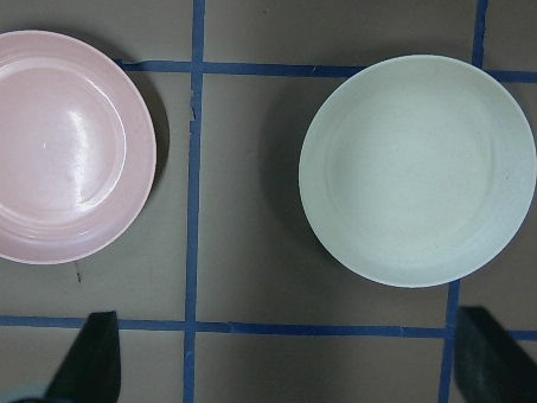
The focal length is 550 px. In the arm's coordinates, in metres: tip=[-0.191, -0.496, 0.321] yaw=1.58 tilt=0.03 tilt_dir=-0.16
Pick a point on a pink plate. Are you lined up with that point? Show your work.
Pink plate: at (38, 139)
Spot straight below the gripper: (256, 138)
Offset right in the image ≈ -0.195 m
Offset up in the image ≈ 0.000 m
Image right, in the arm's axes = (cos(yaw), sin(yaw)) = (cos(1.58), sin(1.58)) = (-0.009, 1.000)
Image up, in the arm's axes = (-sin(yaw), cos(yaw)) = (-1.000, -0.009)
Move = offset right × image right + offset up × image up = -0.195 × (-0.009, 1.000) + 0.000 × (-1.000, -0.009) = (0.002, -0.195) m
Target = tip + move = (-0.191, -0.496) + (0.002, -0.195) = (-0.189, -0.691) m
Length of the move = √(0.002² + (-0.195)²) = 0.195 m
Lined up (within 0.02 m)? 0.195 ≥ 0.02, so no
